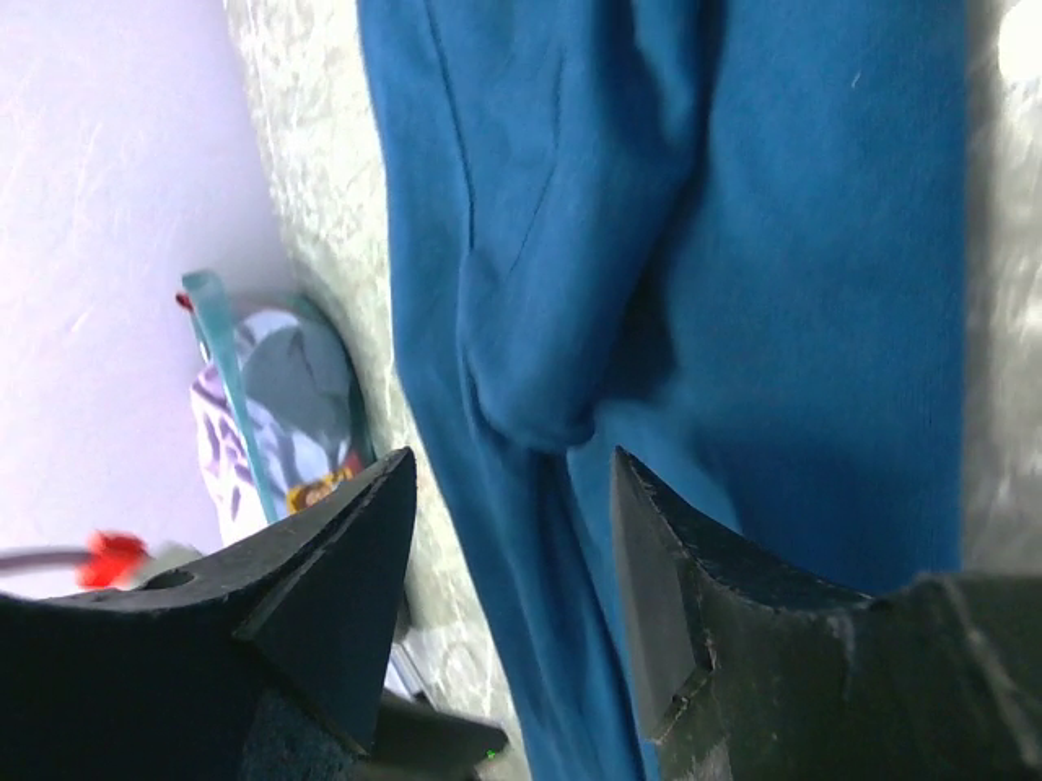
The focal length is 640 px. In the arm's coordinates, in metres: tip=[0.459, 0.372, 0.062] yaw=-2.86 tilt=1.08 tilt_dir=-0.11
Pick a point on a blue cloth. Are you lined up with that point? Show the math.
Blue cloth: at (678, 212)
Where the gripper would land if lowered straight down: (566, 447)
Error right in the image ≈ 0.007 m
Error up in the image ≈ 0.056 m
Image right, in the arm's axes = (cos(yaw), sin(yaw)) = (cos(-2.86), sin(-2.86)) = (-0.961, -0.278)
Image up, in the arm's axes = (-sin(yaw), cos(yaw)) = (0.278, -0.961)
Move = error right × image right + error up × image up = 0.007 × (-0.961, -0.278) + 0.056 × (0.278, -0.961) = (0.009, -0.056) m
Target = tip + move = (0.459, 0.372) + (0.009, -0.056) = (0.468, 0.316) m
Length of the move = √(0.009² + (-0.056)²) = 0.057 m
Lined up (within 0.02 m)? 0.057 ≥ 0.02, so no
